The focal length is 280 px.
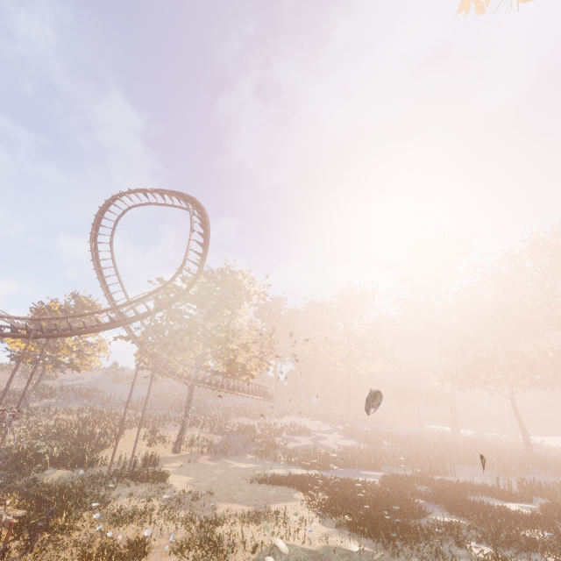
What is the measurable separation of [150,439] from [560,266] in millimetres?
63017

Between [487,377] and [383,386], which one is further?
[383,386]

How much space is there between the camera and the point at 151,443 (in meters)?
28.6

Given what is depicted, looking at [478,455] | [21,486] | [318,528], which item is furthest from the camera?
[478,455]

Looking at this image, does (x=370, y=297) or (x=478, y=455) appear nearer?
(x=478, y=455)

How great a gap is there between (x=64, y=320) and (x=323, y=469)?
36.8m

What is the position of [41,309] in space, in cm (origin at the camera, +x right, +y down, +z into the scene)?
(-3087, 379, 3625)

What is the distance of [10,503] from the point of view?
10.6 meters

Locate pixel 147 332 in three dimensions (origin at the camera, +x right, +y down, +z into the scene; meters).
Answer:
(-9.25, 3.63, 19.53)

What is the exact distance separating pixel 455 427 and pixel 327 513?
5251cm

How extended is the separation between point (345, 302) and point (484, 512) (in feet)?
150

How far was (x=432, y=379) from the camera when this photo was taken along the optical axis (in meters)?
71.1

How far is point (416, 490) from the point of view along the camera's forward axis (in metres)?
17.3

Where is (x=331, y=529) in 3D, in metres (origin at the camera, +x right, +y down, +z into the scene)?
(1.93, 9.34, 10.55)

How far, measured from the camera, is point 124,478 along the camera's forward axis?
53.5ft

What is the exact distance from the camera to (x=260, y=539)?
954cm

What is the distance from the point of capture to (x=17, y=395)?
41531 millimetres

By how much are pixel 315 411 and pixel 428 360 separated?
3472 centimetres

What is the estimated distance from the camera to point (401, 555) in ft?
28.2

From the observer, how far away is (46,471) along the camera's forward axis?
17938 mm

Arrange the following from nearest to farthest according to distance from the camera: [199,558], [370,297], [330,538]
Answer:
[199,558] < [330,538] < [370,297]

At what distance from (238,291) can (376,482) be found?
2151 centimetres

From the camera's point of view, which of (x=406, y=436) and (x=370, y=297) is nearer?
(x=406, y=436)
